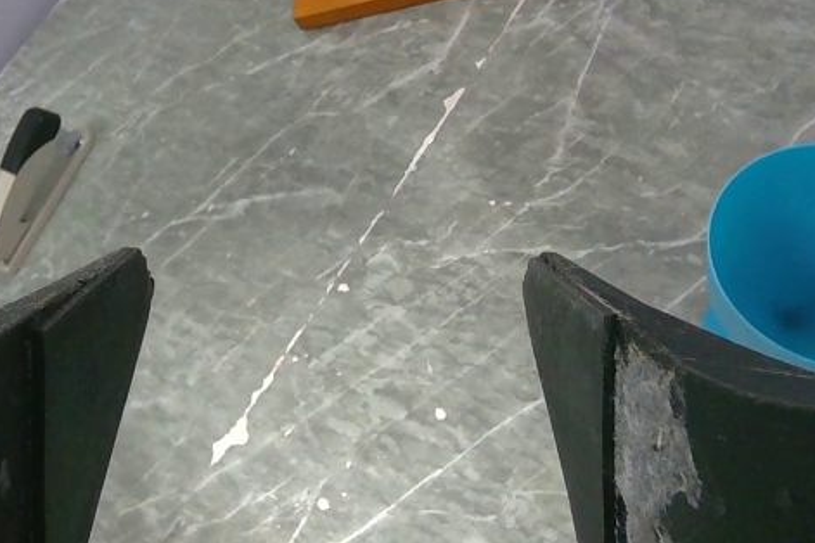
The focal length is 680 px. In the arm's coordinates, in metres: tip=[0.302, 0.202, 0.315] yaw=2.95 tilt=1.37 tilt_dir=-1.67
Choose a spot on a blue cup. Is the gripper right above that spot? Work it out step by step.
Blue cup: at (805, 236)
Going straight down, the gripper lands at: (549, 423)
Error right in the image ≈ 0.135 m
Error up in the image ≈ 0.063 m
Image right, in the arm's axes = (cos(yaw), sin(yaw)) = (cos(2.95), sin(2.95)) = (-0.982, 0.190)
Image up, in the arm's axes = (-sin(yaw), cos(yaw)) = (-0.190, -0.982)
Move = error right × image right + error up × image up = 0.135 × (-0.982, 0.190) + 0.063 × (-0.190, -0.982) = (-0.145, -0.036) m
Goal = tip + move = (0.302, 0.202) + (-0.145, -0.036) = (0.157, 0.166) m
Distance to move = √((-0.145)² + (-0.036)²) = 0.149 m
Lined up (within 0.02 m)? 0.149 ≥ 0.02, so no
